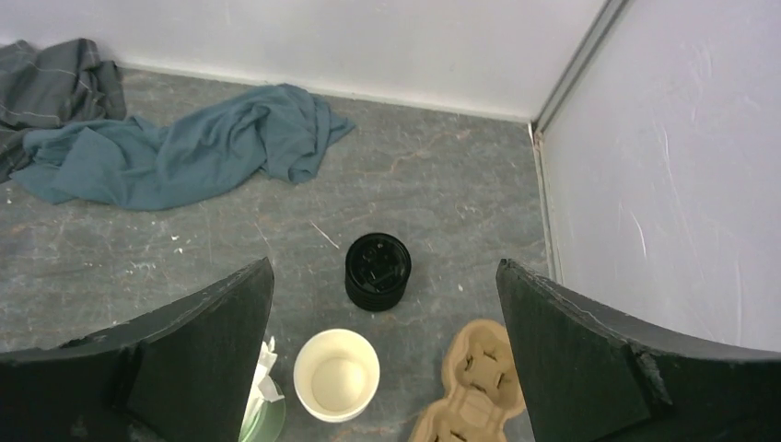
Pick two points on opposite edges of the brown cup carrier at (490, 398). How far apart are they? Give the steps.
Real size ≈ 9.8 cm
Edges: (442, 377), (520, 411)
Size in the image = √((520 - 442)² + (411 - 377)²) = 85 px
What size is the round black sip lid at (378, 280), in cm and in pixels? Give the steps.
Real size ≈ 10.8 cm
Edges: (378, 233), (378, 310)
Size in the image = 310 - 233 = 77 px
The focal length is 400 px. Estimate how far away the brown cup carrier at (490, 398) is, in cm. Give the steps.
Depth = focal length × real size / size in the image = 400 × 9.8 / 85 = 46.1 cm
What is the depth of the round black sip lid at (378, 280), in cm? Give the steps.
Depth = focal length × real size / size in the image = 400 × 10.8 / 77 = 56.1 cm
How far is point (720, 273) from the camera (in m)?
0.39
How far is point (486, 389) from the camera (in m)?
0.51
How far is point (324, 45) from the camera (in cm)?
73.3
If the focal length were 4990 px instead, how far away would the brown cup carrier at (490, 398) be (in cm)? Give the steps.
Depth = focal length × real size / size in the image = 4990 × 9.8 / 85 = 575.3 cm
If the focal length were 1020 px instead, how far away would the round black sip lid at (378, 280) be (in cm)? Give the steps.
Depth = focal length × real size / size in the image = 1020 × 10.8 / 77 = 143.1 cm
